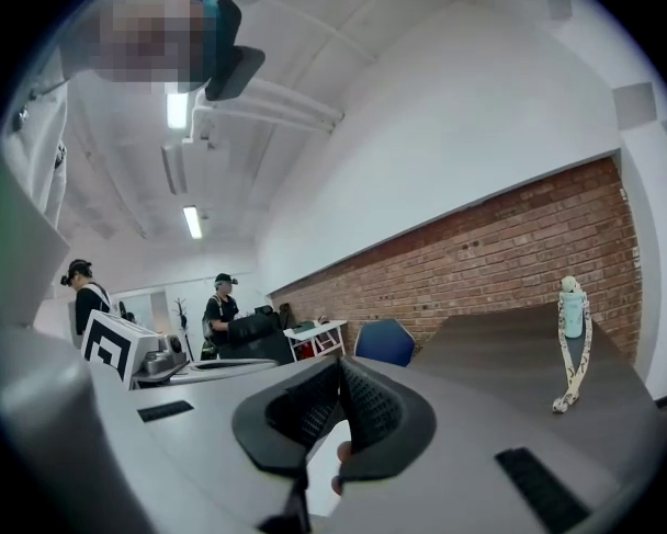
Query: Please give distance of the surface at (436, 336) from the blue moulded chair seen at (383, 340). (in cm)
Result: approx. 46 cm
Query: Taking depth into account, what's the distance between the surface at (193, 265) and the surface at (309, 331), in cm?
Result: approx. 382 cm
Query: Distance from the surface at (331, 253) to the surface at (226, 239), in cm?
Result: approx. 392 cm
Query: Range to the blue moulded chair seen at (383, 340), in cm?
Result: approx. 124 cm
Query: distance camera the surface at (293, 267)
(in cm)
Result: approx. 280 cm
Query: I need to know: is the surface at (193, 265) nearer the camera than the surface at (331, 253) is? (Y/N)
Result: N
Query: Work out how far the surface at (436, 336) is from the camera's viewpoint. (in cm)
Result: approx. 87 cm
